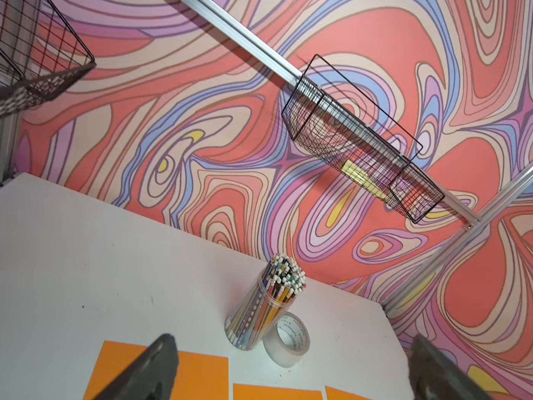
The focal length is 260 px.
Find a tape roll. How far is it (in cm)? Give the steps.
Pixel: (280, 341)
Edge pixels: (271, 359), (302, 323)
Size in the image = sqrt((302 - 271)^2 + (359 - 323)^2) = 48 px
Real size ≈ 10.4 cm
Distance = focal length * real size / size in the image = 260 * 10.4 / 48 = 56.3 cm
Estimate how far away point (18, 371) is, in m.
0.32
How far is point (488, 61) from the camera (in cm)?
63.0
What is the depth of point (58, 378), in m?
0.34
